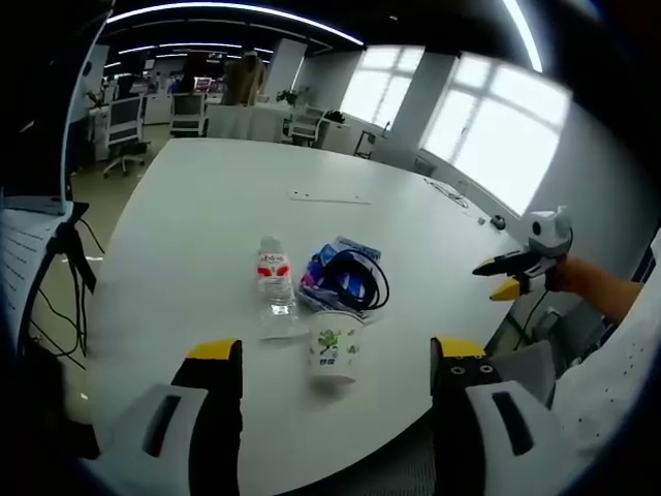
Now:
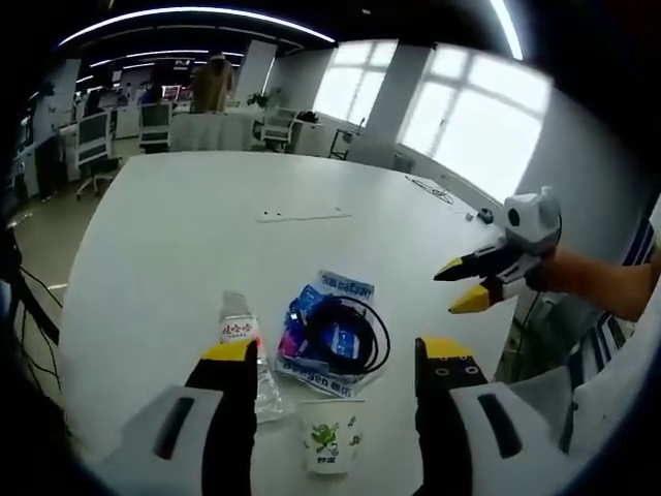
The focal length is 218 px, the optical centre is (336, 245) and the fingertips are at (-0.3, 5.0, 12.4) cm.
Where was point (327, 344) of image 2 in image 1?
[340, 283]
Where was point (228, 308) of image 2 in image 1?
[264, 249]
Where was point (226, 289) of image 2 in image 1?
[263, 238]
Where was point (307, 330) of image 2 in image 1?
[324, 271]
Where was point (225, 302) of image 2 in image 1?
[262, 245]
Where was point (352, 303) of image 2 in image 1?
[362, 259]
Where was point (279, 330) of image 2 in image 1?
[302, 270]
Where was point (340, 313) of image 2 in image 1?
[352, 266]
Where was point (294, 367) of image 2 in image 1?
[311, 296]
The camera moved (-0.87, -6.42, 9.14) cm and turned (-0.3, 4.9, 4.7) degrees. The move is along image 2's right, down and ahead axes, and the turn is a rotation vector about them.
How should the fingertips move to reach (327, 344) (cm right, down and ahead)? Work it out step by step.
In image 1: (340, 283)
Lens distortion: too large to triangulate
Depth ~ 26.0 cm
Right of the camera ~ -1.1 cm
Down from the camera ~ 12.6 cm
From the fingertips = (right, down, depth) - fingertips = (-1.1, 12.6, 26.0) - (-0.3, 5.0, 12.4) = (-0.8, 7.6, 13.6) cm
Would closing now pinch that exact spot? no
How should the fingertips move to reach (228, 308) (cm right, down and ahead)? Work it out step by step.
In image 1: (264, 249)
Lens distortion: too large to triangulate
Depth ~ 23.3 cm
Right of the camera ~ -13.0 cm
Down from the camera ~ 7.6 cm
From the fingertips = (right, down, depth) - fingertips = (-13.0, 7.6, 23.3) - (-0.3, 5.0, 12.4) = (-12.7, 2.6, 10.9) cm
Would closing now pinch that exact spot? no
